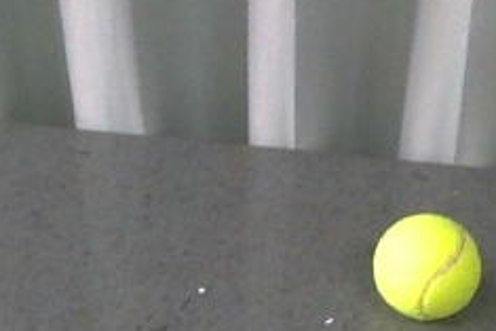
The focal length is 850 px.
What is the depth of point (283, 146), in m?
0.73
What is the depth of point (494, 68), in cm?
67.1
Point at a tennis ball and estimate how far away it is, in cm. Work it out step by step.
Position in the image: (425, 260)
Opposite edges: (374, 266), (480, 266)
Span in the image = 480 - 374 = 106 px
Actual span: about 6.5 cm
Depth = focal length * actual span / span in the image = 850 * 6.5 / 106 = 52.1 cm
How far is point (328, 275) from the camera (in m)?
0.58
